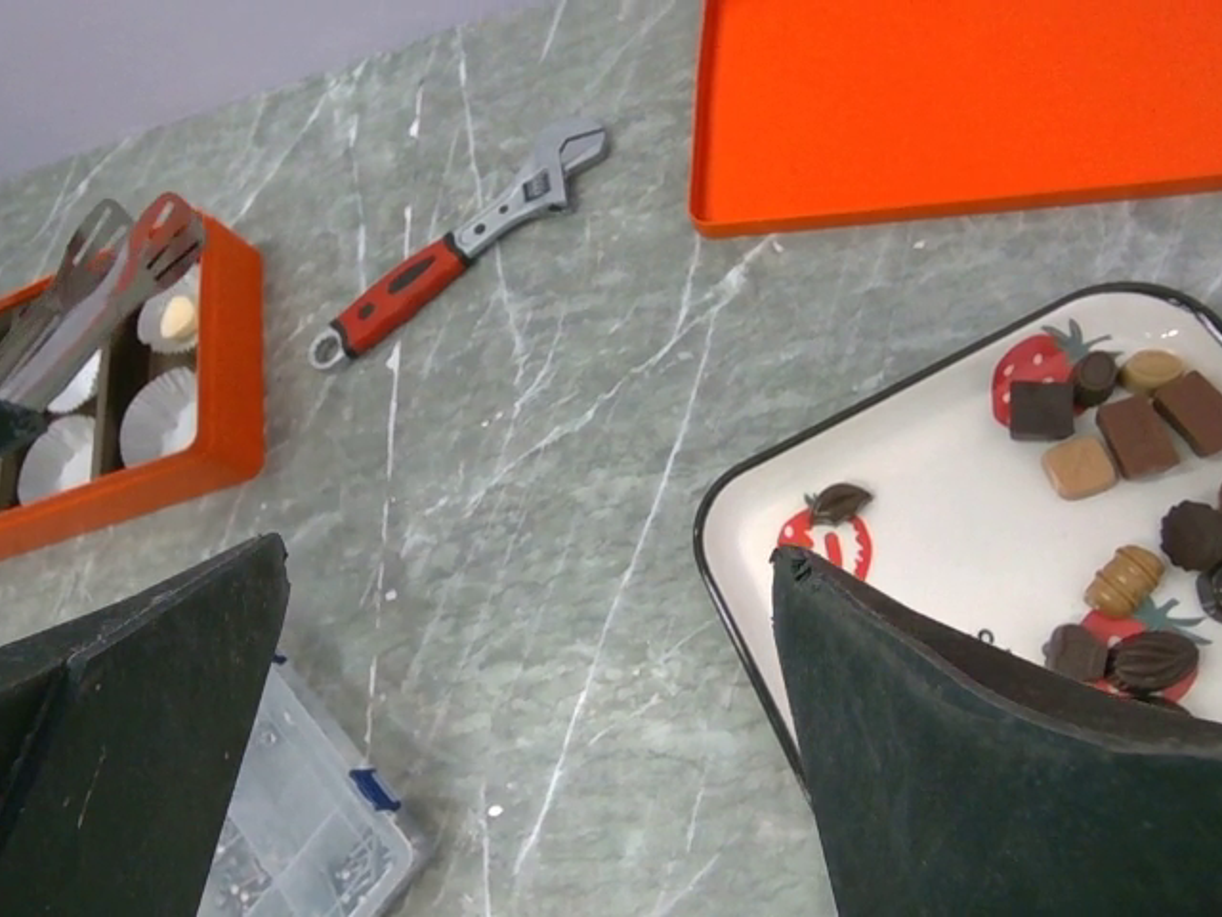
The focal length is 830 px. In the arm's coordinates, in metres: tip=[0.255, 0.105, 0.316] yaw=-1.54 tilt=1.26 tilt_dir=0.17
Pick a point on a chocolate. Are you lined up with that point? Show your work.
Chocolate: at (1198, 530)
Spot straight below the gripper: (784, 693)
Error right in the image: about 0.181 m
Error up in the image: about 0.059 m
Image right, in the arm's axes = (cos(yaw), sin(yaw)) = (cos(-1.54), sin(-1.54)) = (0.031, -1.000)
Image up, in the arm's axes = (-sin(yaw), cos(yaw)) = (1.000, 0.031)
Move = error right * image right + error up * image up = 0.181 * (0.031, -1.000) + 0.059 * (1.000, 0.031) = (0.065, -0.179) m
Goal = tip + move = (0.255, 0.105) + (0.065, -0.179) = (0.320, -0.074) m
Distance to move = sqrt(0.065^2 + (-0.179)^2) = 0.190 m
Lined up (within 0.02 m)? 0.190 >= 0.02, so no
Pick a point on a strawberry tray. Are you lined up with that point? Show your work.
Strawberry tray: at (969, 543)
Spot straight below the gripper: (784, 693)
Error right in the image: about 0.093 m
Error up in the image: about 0.067 m
Image right, in the arm's axes = (cos(yaw), sin(yaw)) = (cos(-1.54), sin(-1.54)) = (0.031, -1.000)
Image up, in the arm's axes = (-sin(yaw), cos(yaw)) = (1.000, 0.031)
Move = error right * image right + error up * image up = 0.093 * (0.031, -1.000) + 0.067 * (1.000, 0.031) = (0.070, -0.091) m
Goal = tip + move = (0.255, 0.105) + (0.070, -0.091) = (0.325, 0.014) m
Distance to move = sqrt(0.070^2 + (-0.091)^2) = 0.115 m
Lined up (within 0.02 m)? 0.115 >= 0.02, so no
